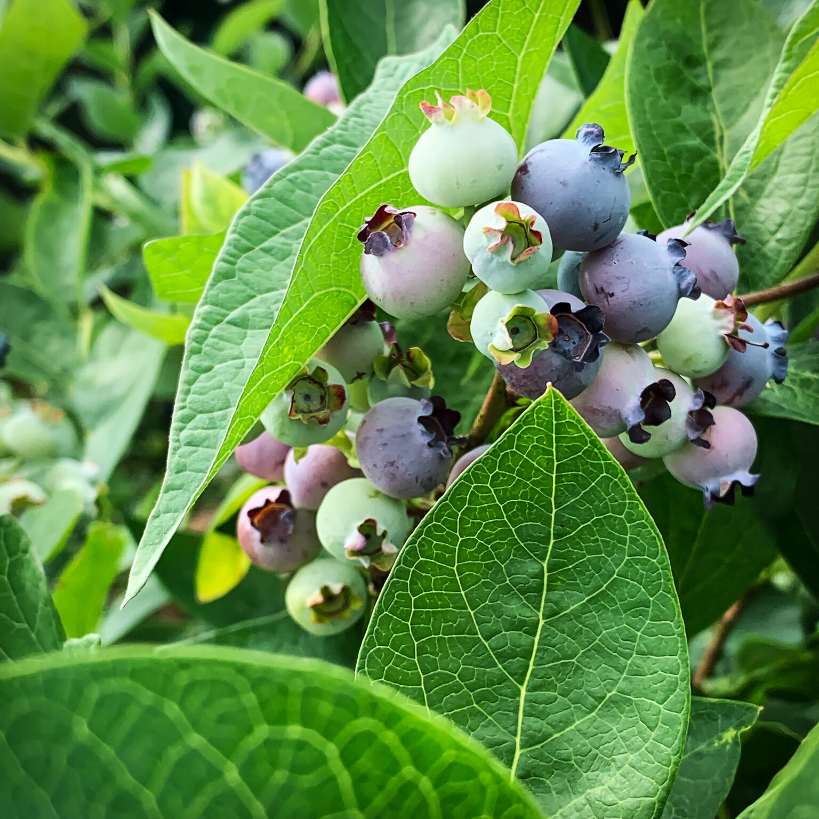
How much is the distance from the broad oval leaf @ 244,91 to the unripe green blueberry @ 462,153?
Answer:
approx 8.3 cm
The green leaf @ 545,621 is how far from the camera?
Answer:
Its depth is about 12.5 cm.
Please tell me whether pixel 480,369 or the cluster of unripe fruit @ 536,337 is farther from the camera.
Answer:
Pixel 480,369, I'd say.
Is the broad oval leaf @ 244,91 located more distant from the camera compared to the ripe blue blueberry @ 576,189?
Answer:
yes
